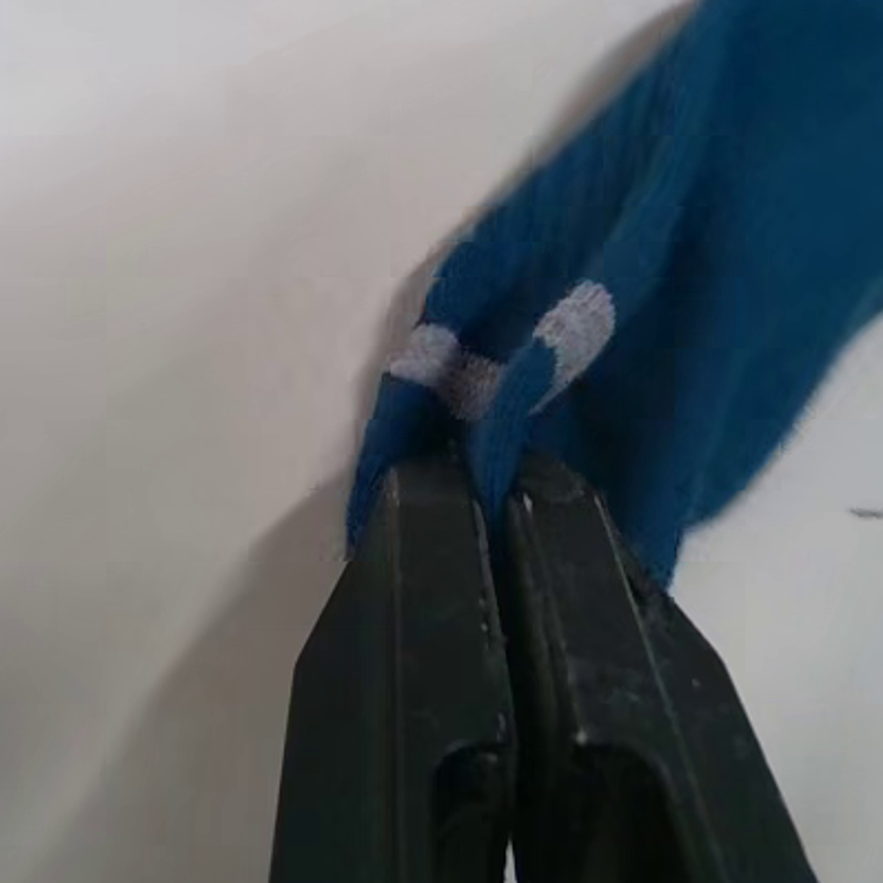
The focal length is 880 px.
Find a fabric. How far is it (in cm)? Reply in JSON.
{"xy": [724, 207], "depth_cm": 12.1}
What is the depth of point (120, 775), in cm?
7.7
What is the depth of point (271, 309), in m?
0.098
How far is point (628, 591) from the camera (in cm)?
6.8
